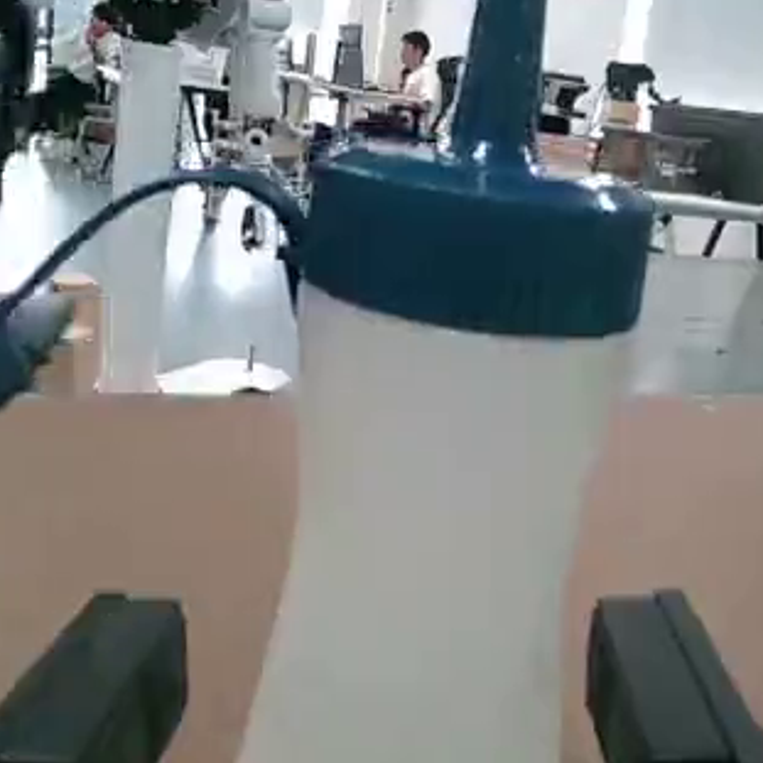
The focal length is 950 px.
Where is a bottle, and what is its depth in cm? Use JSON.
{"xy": [425, 450], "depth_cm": 12.4}
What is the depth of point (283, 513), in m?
0.37
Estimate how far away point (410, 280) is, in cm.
11.9
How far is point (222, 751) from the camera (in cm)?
23.6
